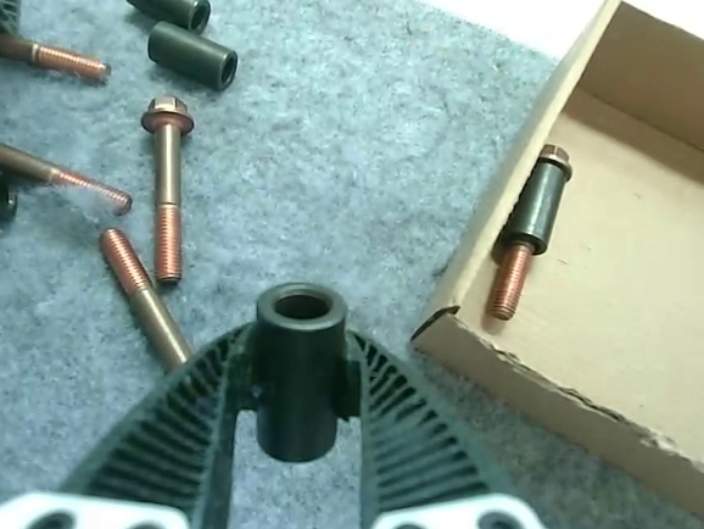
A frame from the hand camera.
To fit around the black sleeve, the fingers should spread 0.8 inches.
Along its longest axis, the black sleeve measures 1.5 inches.
Measured from the camera, the black sleeve is 4.4 inches away.
